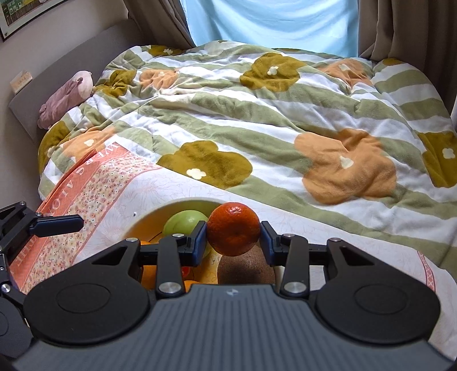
The distance between the lens and the kiwi is 0.170 meters.
The tangerine near x=234, y=224 measures 0.033 meters across.
The z-distance from the camera to the tangerine near x=234, y=224 is 0.125 meters.
